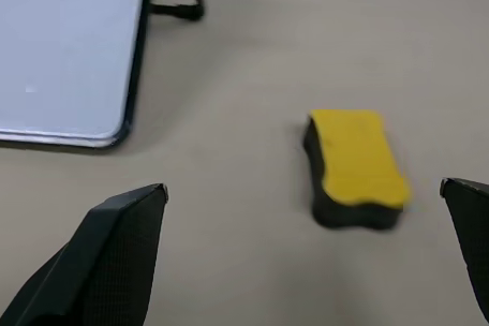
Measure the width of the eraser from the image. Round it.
Best guess: 4 cm.

